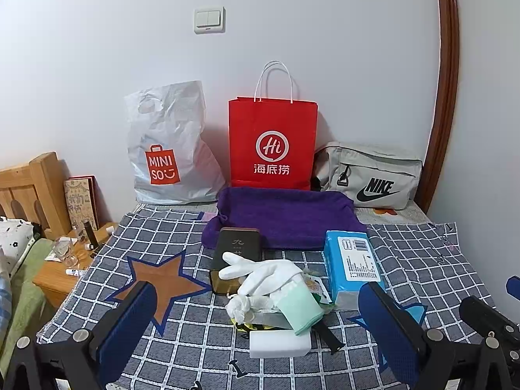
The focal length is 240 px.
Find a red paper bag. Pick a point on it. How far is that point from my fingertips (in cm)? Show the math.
Where the fingertips would meet: at (258, 277), depth ≈ 13.1 cm
Red paper bag: at (272, 134), depth ≈ 59.5 cm
Forward = object depth − fingertip depth = 59.5 − 13.1 = 46.4 cm
Right of the fingertips ≈ 3.5 cm
Down from the fingertips ≈ -24.1 cm
Straight-line distance = √(forward² + right² + down²) = √(46.4² + 3.5² + (-24.1)²) = 52.4 cm
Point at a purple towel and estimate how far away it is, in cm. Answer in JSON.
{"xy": [291, 219], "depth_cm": 60.2}
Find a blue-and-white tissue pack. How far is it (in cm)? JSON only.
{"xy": [348, 253], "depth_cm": 41.7}
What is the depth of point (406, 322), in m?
0.07
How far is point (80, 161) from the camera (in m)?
0.73
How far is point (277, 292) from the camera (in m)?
0.32
